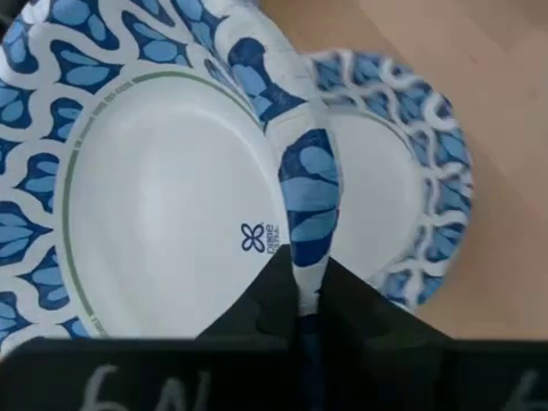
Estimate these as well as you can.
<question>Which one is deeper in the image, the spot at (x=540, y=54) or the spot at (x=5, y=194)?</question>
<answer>spot at (x=540, y=54)</answer>
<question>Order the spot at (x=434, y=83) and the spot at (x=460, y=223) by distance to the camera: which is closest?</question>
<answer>spot at (x=460, y=223)</answer>
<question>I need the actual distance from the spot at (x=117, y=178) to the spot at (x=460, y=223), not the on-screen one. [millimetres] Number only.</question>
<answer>174</answer>
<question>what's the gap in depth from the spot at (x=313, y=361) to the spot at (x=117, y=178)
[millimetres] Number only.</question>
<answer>70</answer>
